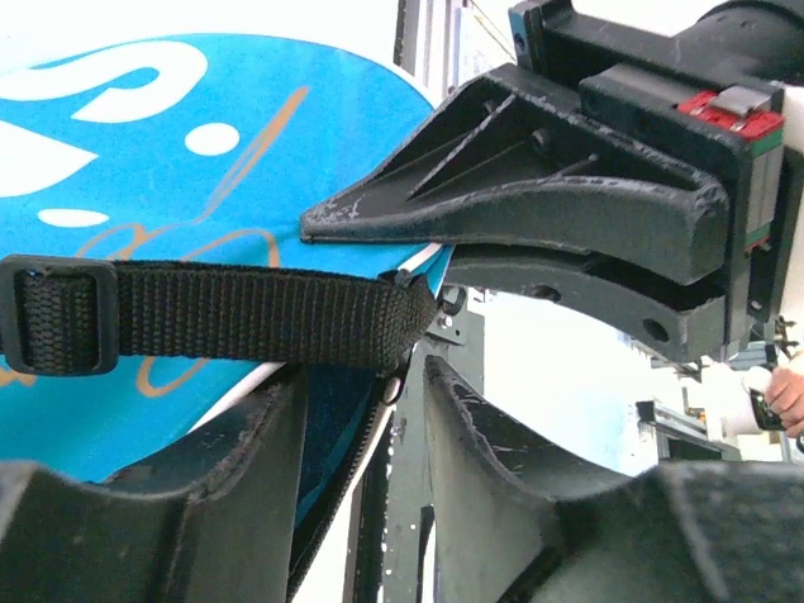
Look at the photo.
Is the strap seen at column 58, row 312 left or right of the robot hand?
left
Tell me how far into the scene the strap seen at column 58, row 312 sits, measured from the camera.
0.107 meters
